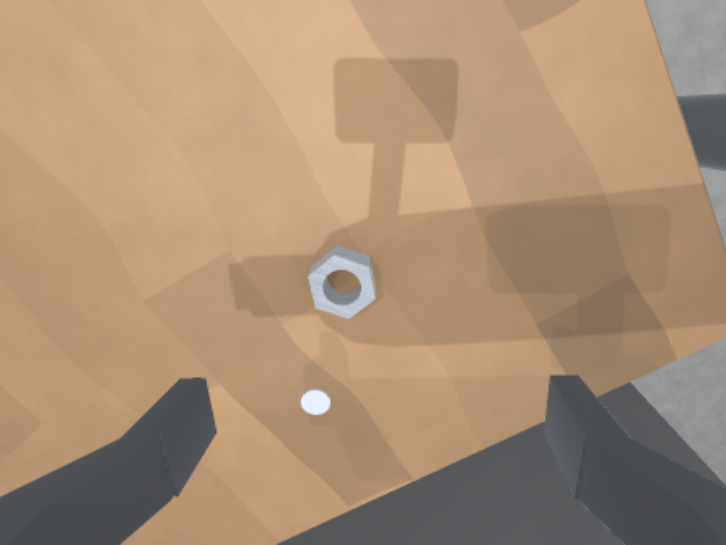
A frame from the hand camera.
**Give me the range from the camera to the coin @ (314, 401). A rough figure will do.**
The coin @ (314, 401) lies at roughly 0.26 m from the camera.

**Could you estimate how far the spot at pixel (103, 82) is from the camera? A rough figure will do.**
Relative to the camera, the spot at pixel (103, 82) sits at a depth of 0.21 m.

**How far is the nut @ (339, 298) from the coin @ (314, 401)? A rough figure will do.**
Going straight from the nut @ (339, 298) to the coin @ (314, 401) covers 0.08 m.

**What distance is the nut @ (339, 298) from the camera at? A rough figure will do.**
In camera coordinates, the nut @ (339, 298) has a depth of 0.23 m.

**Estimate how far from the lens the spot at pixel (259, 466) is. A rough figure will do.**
Along the camera's viewing axis, the spot at pixel (259, 466) is 0.29 m out.

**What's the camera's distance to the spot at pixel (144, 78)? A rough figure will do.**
Seen from the camera, the spot at pixel (144, 78) lies at a depth of 0.21 m.

